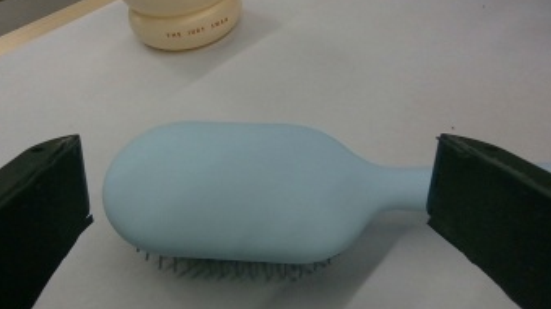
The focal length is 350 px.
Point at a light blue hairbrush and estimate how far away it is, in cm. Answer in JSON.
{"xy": [225, 191], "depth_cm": 15.3}
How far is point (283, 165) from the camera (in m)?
0.160
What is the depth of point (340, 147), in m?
0.172
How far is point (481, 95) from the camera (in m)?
0.229
